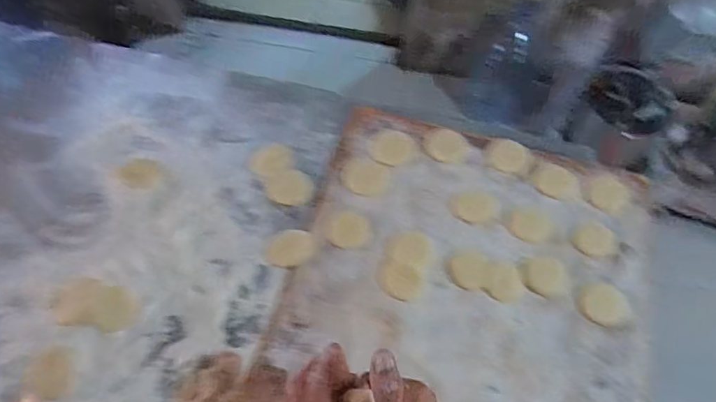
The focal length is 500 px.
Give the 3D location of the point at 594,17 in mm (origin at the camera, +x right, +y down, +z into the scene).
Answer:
(748, -579, 1589)

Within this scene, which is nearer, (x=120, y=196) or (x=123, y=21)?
(x=120, y=196)

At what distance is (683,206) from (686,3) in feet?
2.439

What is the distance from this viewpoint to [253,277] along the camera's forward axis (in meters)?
0.591

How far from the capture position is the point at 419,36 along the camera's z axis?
1857mm

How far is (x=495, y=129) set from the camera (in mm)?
1882

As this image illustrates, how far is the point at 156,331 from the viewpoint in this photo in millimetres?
548

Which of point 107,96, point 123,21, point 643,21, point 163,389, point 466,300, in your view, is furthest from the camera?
point 123,21

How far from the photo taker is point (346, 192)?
2.134 ft

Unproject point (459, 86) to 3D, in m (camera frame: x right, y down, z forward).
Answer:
(0.383, -0.427, 1.884)

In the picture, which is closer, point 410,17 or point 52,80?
point 52,80

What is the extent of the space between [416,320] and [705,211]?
1703mm

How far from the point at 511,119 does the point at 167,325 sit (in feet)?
5.173

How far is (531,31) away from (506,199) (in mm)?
1302

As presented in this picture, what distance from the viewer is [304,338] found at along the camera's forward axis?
55.1 centimetres

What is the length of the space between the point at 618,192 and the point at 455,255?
25.3 cm

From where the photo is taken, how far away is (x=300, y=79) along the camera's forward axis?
2083 millimetres

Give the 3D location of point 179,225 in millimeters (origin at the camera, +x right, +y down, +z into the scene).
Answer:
(-220, 30, 616)

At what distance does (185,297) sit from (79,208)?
0.195 meters

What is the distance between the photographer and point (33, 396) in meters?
0.509

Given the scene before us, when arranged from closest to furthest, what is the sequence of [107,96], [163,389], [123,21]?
[163,389], [107,96], [123,21]

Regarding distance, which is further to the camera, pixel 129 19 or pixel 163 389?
pixel 129 19

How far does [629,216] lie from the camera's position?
65.4cm
